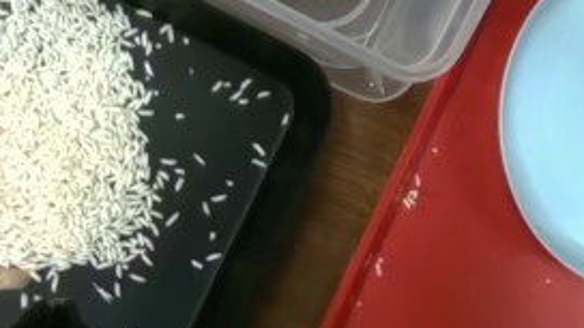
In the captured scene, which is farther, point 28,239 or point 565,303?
point 565,303

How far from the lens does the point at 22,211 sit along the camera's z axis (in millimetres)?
323

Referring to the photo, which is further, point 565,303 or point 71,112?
point 565,303

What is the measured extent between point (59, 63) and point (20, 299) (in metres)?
0.100

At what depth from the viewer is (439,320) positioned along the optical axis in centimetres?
35.6

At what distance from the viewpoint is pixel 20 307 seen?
32.6 centimetres

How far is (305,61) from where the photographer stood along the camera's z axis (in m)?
0.320

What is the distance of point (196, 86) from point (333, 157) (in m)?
0.072

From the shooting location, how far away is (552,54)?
1.167 feet

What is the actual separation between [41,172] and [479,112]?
20.5cm

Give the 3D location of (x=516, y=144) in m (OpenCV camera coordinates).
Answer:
(0.118, -0.009, 0.354)

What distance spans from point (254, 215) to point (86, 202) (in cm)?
7.1

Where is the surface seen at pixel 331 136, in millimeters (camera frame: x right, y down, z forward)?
(20, -14, 343)

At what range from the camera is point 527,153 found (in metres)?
0.357

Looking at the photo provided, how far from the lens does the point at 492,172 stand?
35.6 centimetres

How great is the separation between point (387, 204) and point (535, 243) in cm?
8.7

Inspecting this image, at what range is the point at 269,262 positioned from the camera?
0.334 m

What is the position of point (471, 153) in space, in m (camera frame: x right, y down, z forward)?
(0.093, -0.005, 0.353)

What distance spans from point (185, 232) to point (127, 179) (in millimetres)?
35

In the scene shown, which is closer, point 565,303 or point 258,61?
point 258,61

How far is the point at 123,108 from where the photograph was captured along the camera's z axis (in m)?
0.325
